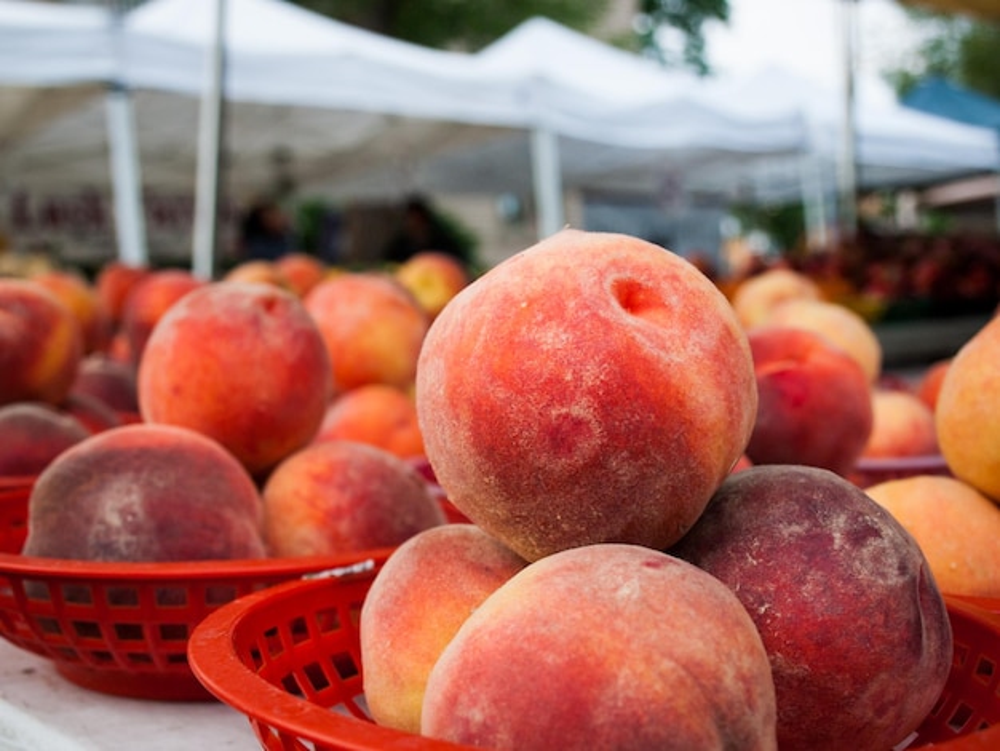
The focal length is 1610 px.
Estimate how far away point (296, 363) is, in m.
0.468
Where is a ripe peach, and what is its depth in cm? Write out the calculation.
Location: (585, 393)
Opposite edges: (428, 448), (745, 339)
Size in the image = √((745 - 428)² + (448 - 339)²) = 335 px
Physical size ≈ 7.8 cm
Distance from the camera = focal length × physical size / size in the image = 1610 × 7.8 / 335 = 37.5 cm
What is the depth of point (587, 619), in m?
0.354
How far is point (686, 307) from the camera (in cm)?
37.9
